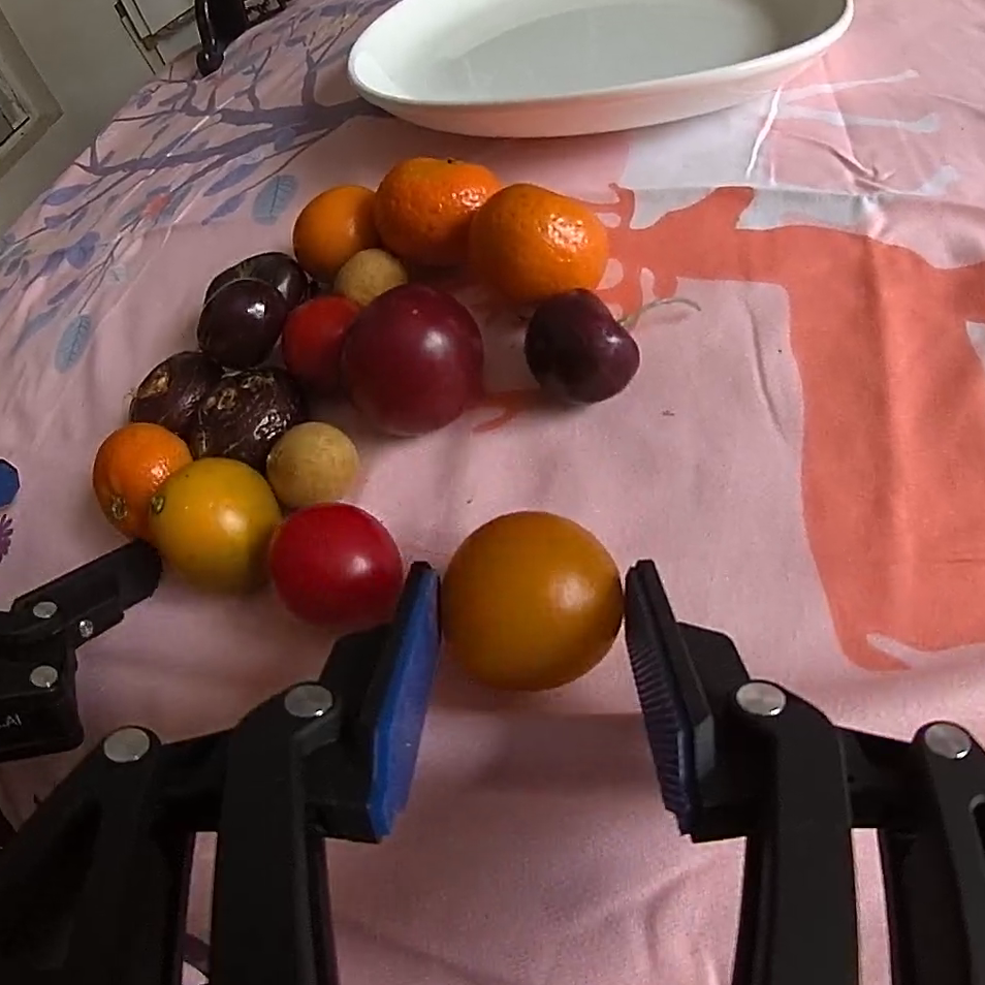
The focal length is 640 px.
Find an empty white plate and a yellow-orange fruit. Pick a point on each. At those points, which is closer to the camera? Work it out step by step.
Empty white plate: at (599, 35), depth ≈ 29.1 cm
Yellow-orange fruit: at (532, 613), depth ≈ 10.5 cm
Depths: 10.5 < 29.1
Closer to the camera: yellow-orange fruit
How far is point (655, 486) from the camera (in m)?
0.152
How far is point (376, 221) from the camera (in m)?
0.203
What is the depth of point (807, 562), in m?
0.131
